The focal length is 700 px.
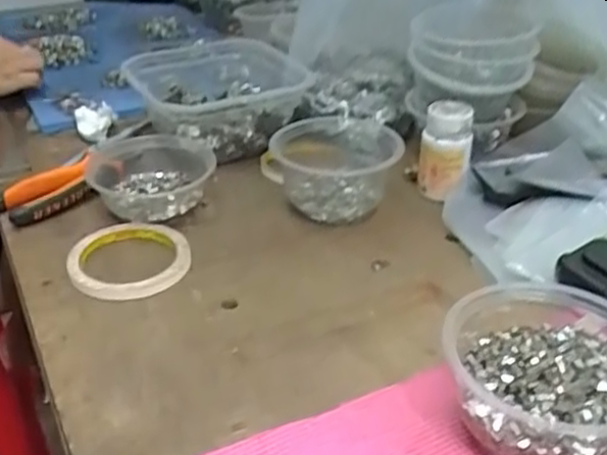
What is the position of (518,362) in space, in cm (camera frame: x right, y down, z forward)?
(12.1, 7.6, 40.1)

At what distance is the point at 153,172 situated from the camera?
2.203 ft

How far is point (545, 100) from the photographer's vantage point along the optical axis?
2.314 feet

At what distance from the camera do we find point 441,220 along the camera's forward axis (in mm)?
617

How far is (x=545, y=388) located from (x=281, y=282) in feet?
0.738

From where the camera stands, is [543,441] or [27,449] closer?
[543,441]

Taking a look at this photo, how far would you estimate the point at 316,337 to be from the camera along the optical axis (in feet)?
1.628

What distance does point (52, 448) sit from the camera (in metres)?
1.194

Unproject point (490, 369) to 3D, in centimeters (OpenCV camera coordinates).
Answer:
(10.6, 8.1, 40.5)

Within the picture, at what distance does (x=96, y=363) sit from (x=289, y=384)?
13.1 centimetres

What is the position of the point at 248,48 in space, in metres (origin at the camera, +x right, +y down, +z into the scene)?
(-0.067, -0.218, 0.852)

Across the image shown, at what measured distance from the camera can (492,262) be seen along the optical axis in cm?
56.1

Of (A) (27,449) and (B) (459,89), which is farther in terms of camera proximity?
(A) (27,449)

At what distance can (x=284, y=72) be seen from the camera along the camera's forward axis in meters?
0.770

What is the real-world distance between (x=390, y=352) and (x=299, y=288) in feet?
0.301

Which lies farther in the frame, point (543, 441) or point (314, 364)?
point (314, 364)

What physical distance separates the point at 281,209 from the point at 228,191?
6.9cm

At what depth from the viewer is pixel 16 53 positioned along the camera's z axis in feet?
2.691

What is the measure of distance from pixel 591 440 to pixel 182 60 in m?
0.570

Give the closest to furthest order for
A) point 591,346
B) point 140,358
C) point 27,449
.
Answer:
point 591,346 → point 140,358 → point 27,449

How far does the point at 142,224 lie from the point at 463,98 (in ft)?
1.033

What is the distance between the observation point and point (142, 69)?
29.45 inches

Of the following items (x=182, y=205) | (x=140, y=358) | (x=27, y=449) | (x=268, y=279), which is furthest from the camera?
(x=27, y=449)
